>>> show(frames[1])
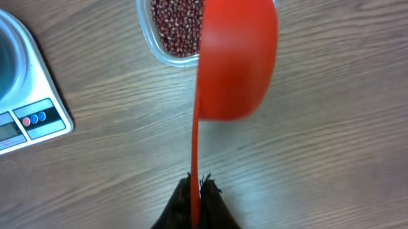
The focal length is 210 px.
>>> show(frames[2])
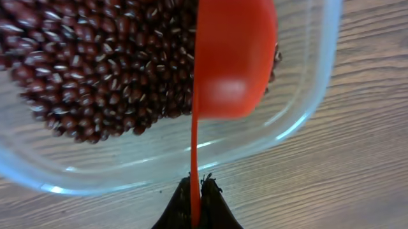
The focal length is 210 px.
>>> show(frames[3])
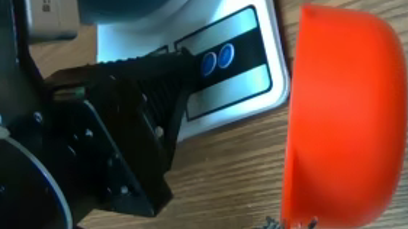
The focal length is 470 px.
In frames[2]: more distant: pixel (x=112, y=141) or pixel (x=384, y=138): Pixel (x=384, y=138)
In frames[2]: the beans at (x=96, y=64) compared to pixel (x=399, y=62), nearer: The beans at (x=96, y=64)
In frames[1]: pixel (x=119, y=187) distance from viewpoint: 372 millimetres
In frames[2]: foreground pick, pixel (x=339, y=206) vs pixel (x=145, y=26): Pixel (x=145, y=26)
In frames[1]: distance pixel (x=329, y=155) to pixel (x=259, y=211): 153 millimetres
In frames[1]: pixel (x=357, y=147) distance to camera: 346 millimetres
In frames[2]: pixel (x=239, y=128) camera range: 196 millimetres
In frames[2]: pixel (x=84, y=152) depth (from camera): 179 millimetres
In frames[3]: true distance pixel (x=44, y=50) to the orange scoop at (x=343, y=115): 418 millimetres
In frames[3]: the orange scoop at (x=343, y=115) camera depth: 101 millimetres
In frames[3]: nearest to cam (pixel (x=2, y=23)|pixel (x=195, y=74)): Pixel (x=2, y=23)
